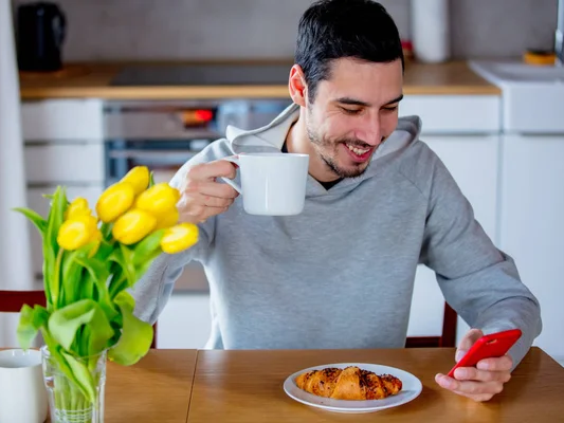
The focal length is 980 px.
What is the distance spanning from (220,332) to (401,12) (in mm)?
2096

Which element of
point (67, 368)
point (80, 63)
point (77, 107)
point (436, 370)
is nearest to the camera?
point (67, 368)

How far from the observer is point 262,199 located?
1.37 m

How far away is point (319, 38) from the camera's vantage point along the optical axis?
1.65m

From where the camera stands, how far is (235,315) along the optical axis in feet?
5.74

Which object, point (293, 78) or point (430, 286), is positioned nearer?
point (293, 78)

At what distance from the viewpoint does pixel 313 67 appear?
65.3 inches

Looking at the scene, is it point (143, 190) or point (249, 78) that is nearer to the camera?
point (143, 190)

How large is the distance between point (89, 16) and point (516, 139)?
5.29 feet

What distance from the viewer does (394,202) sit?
178 cm

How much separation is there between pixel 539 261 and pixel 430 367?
1.72m

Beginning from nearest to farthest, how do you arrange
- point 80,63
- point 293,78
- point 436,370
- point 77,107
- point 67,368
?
1. point 67,368
2. point 436,370
3. point 293,78
4. point 77,107
5. point 80,63

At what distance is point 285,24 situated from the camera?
3.59 meters

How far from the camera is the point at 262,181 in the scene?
136 cm

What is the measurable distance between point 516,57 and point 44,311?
290 cm

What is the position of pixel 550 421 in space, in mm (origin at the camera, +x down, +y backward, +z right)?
(267, -1249, 342)

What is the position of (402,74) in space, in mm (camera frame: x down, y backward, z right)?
(-228, -1636, 201)

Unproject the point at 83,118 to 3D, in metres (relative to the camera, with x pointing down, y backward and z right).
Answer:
(-0.28, -2.95, -0.60)

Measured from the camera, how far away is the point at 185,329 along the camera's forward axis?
304cm

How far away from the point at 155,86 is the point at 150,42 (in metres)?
0.70

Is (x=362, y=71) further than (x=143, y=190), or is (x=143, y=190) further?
(x=362, y=71)

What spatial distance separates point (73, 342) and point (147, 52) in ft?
8.68

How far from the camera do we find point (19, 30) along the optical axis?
3.32 meters
